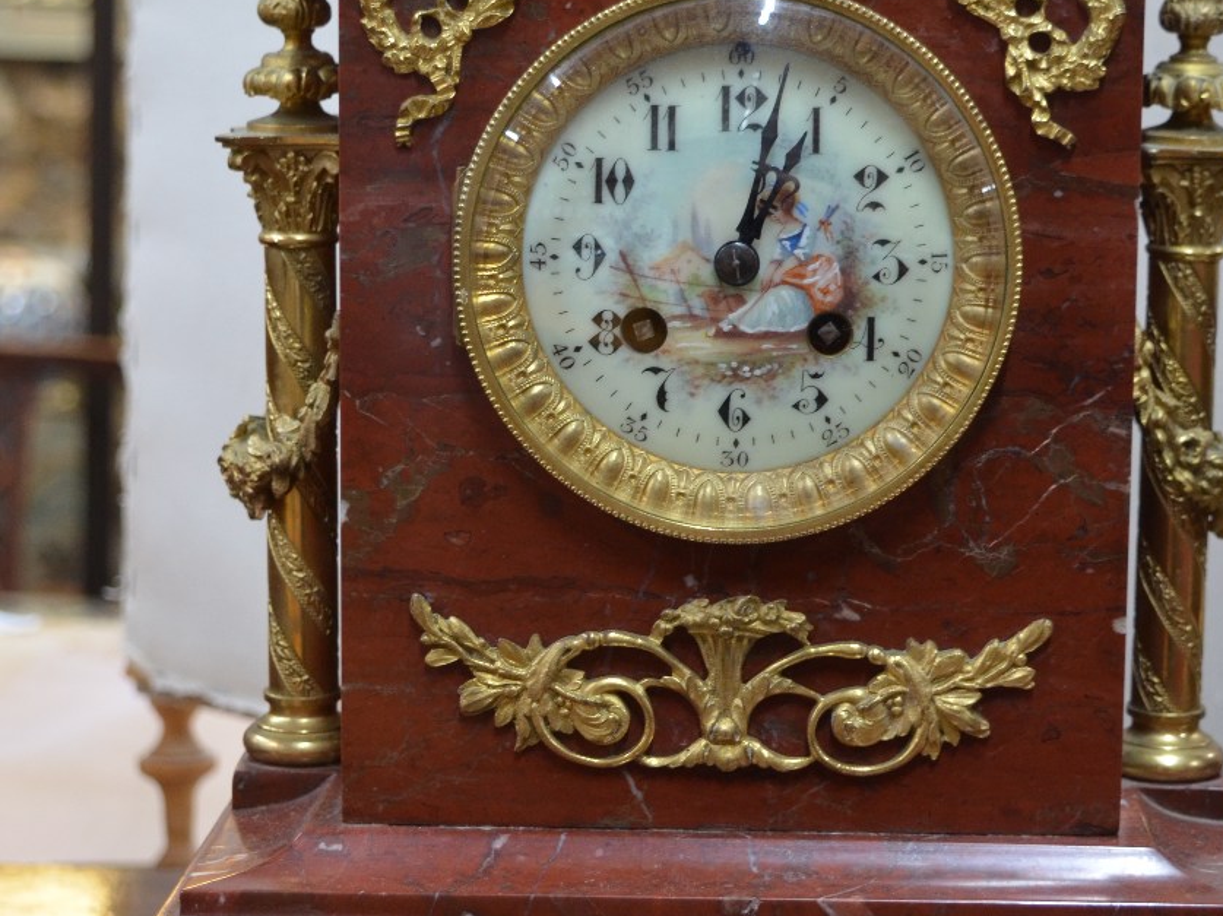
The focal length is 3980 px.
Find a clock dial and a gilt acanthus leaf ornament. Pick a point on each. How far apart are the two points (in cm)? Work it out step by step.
Clock dial: at (735, 262), depth ≈ 88.9 cm
Gilt acanthus leaf ornament: at (725, 690), depth ≈ 90.9 cm
Difference in the image plane ≈ 9.7 cm
Depth difference = 90.9 − 88.9 = 2.0 cm
Straight-line distance = √(difference in the image plane² + depth difference²) = √(9.7² + 2.0²) = 9.9 cm
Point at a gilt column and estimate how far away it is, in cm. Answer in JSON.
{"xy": [1181, 376], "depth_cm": 92.3}
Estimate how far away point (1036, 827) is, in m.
0.913
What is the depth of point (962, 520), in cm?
90.5
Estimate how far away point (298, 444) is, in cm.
93.0
